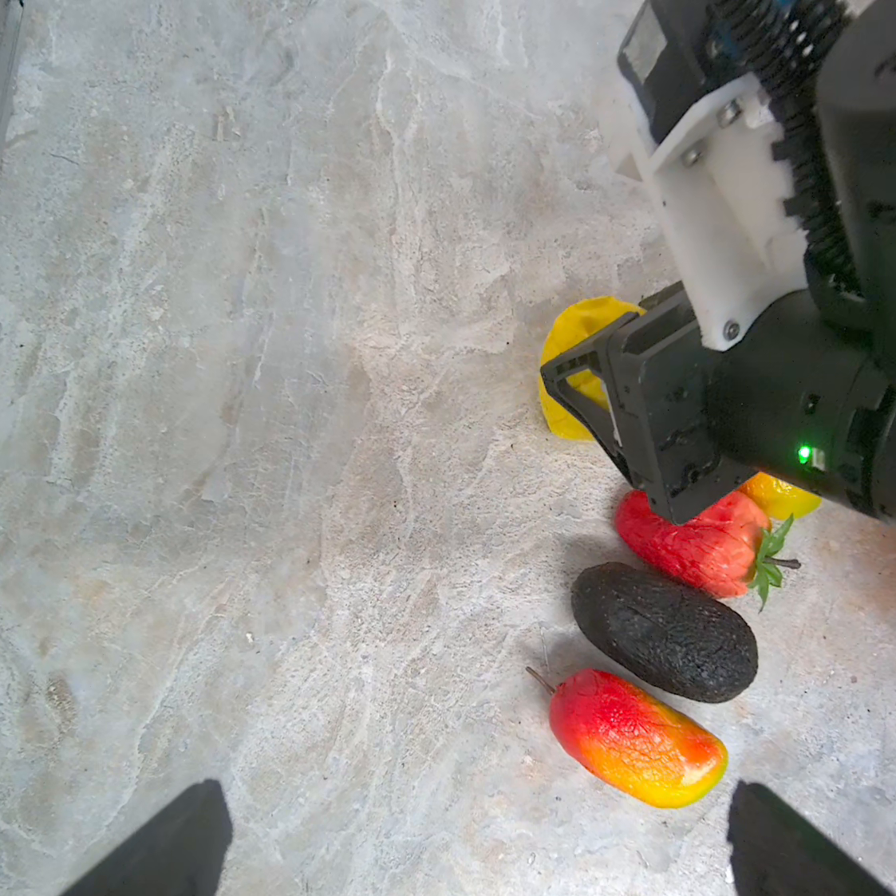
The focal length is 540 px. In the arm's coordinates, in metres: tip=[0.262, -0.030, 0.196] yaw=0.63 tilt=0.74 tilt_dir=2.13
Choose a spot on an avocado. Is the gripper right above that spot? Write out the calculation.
Avocado: at (664, 634)
Going straight down, the gripper lands at: (458, 702)
Error right in the image ~ 0.101 m
Error up in the image ~ 0.030 m
Image right, in the arm's axes = (cos(yaw), sin(yaw)) = (cos(0.63), sin(0.63)) = (0.808, 0.589)
Image up, in the arm's axes = (-sin(yaw), cos(yaw)) = (-0.589, 0.808)
Move = error right * image right + error up * image up = 0.101 * (0.808, 0.589) + 0.030 * (-0.589, 0.808) = (0.064, 0.084) m
New position = tip + move = (0.262, -0.030) + (0.064, 0.084) = (0.326, 0.054) m
Distance to move = sqrt(0.064**2 + 0.084**2) = 0.106 m
Lined up (within 0.02 m)? 0.106 >= 0.02, so no
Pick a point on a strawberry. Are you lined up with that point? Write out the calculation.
Strawberry: at (700, 546)
Going straight down, the gripper lands at: (458, 702)
Error right in the image ~ 0.127 m
Error up in the image ~ 0.072 m
Image right, in the arm's axes = (cos(yaw), sin(yaw)) = (cos(0.63), sin(0.63)) = (0.808, 0.589)
Image up, in the arm's axes = (-sin(yaw), cos(yaw)) = (-0.589, 0.808)
Move = error right * image right + error up * image up = 0.127 * (0.808, 0.589) + 0.072 * (-0.589, 0.808) = (0.060, 0.133) m
New position = tip + move = (0.262, -0.030) + (0.060, 0.133) = (0.322, 0.103) m
Distance to move = sqrt(0.060**2 + 0.133**2) = 0.146 m
Lined up (within 0.02 m)? 0.146 >= 0.02, so no
